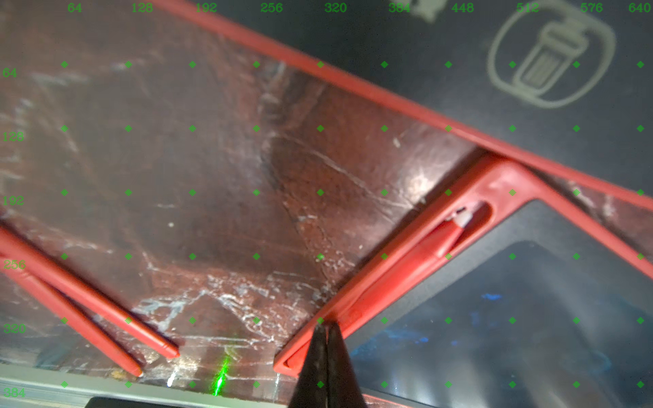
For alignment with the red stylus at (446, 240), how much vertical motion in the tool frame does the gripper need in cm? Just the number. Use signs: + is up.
+5.0
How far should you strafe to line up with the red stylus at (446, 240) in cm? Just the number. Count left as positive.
-3.4
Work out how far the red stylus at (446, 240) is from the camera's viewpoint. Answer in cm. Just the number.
6.4
